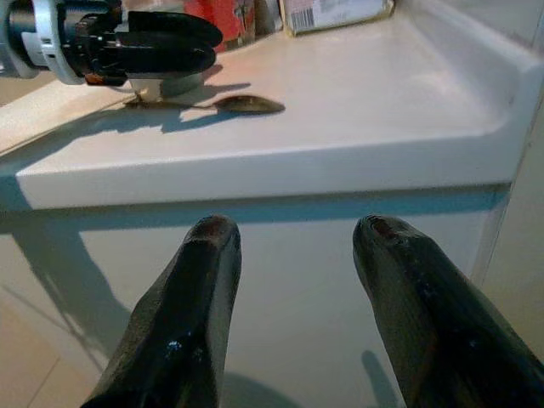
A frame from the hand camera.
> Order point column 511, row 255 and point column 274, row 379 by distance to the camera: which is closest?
point column 511, row 255
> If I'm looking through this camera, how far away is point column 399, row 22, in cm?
around 43.9 centimetres
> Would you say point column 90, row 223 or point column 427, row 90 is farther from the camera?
point column 90, row 223
